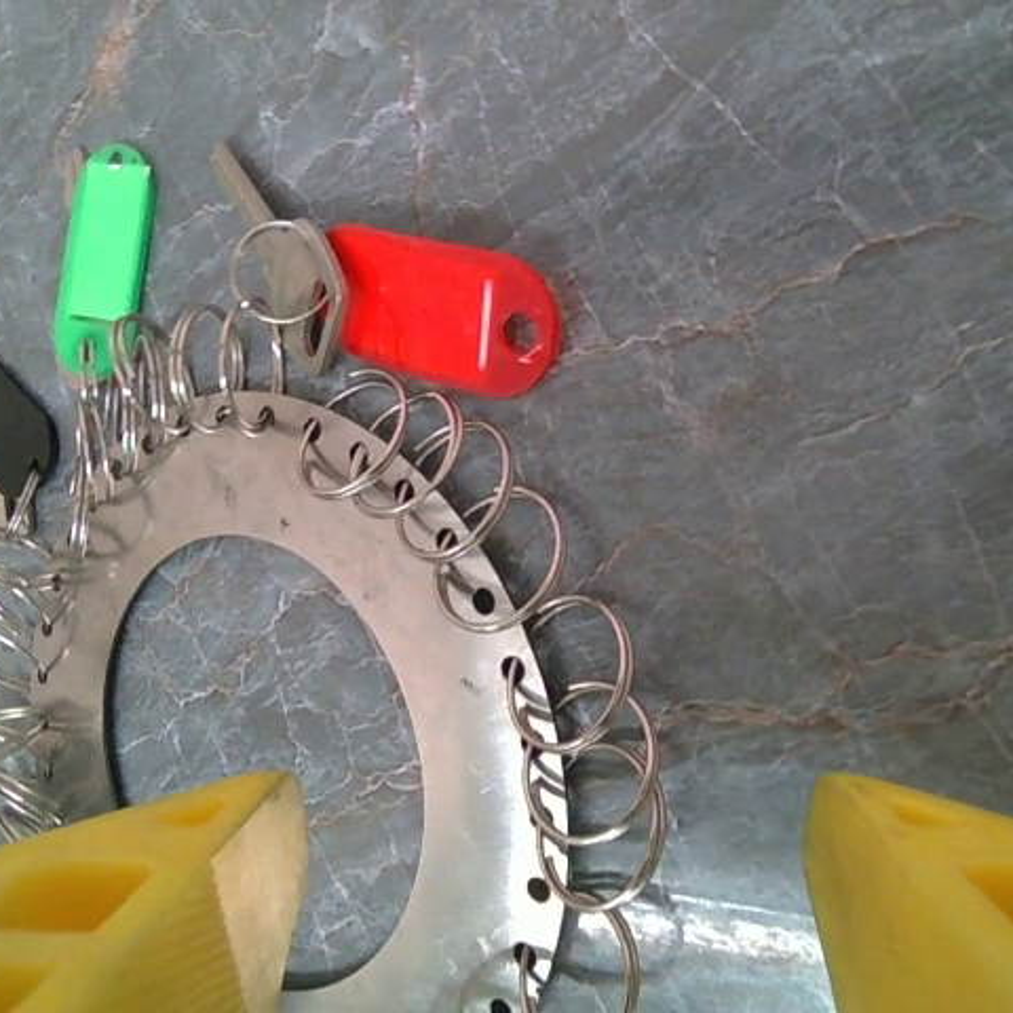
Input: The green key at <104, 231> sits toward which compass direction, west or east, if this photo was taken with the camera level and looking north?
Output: west
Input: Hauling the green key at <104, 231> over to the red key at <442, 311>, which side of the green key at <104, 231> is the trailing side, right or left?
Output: left
